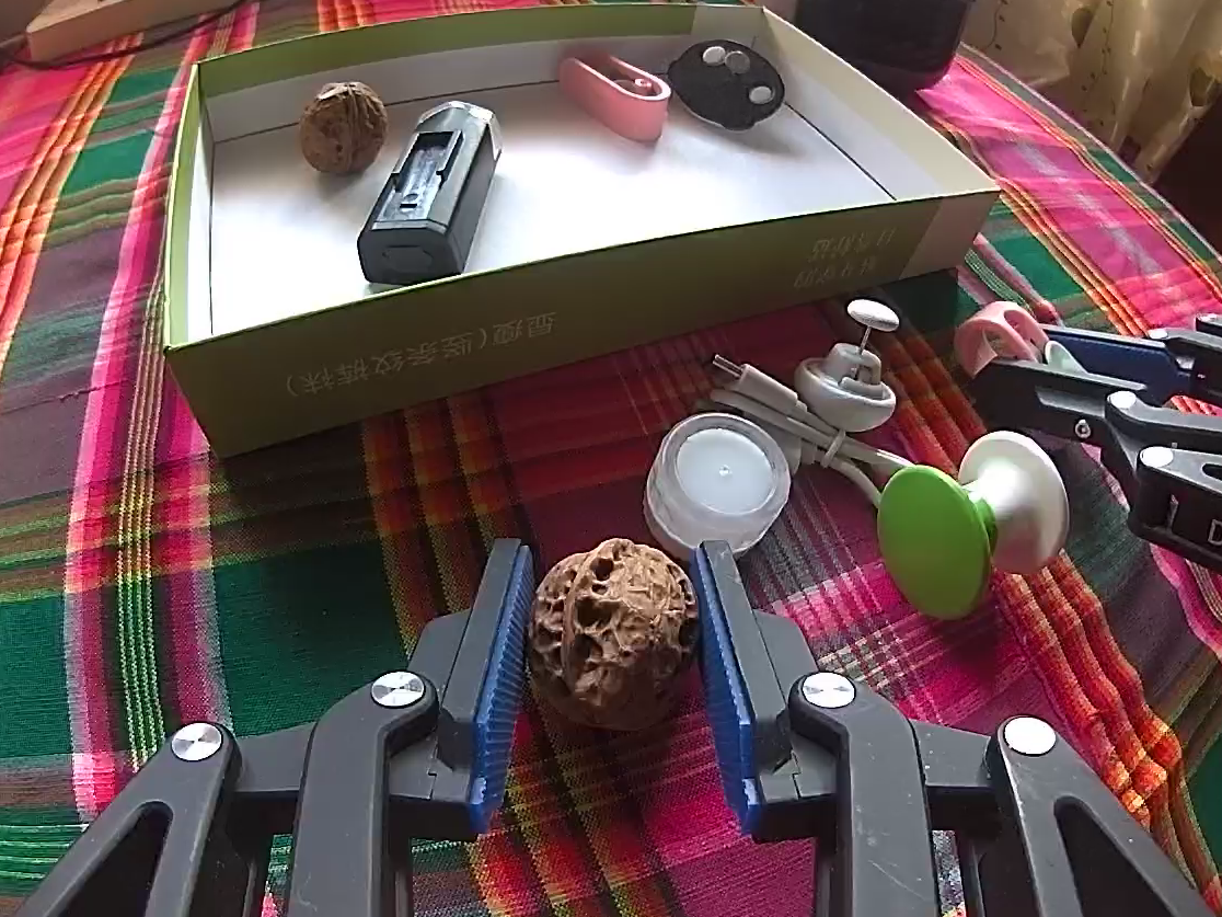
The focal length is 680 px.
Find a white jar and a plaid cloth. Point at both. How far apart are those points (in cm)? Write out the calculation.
White jar: pixel (718, 478), depth ~ 12.9 cm
Plaid cloth: pixel (65, 520), depth ~ 11.6 cm
Gap across the image ~ 14.7 cm
Depth gap = 12.9 - 11.6 = 1.3 cm
Distance = sqrt(gap across the image**2 + depth gap**2) = sqrt(14.7**2 + 1.3**2) = 14.8 cm
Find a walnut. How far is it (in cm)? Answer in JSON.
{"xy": [610, 637], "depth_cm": 9.7}
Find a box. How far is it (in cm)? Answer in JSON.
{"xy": [564, 302], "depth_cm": 14.4}
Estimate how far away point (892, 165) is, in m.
0.233
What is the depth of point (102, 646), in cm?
10.1
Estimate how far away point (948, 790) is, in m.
0.061
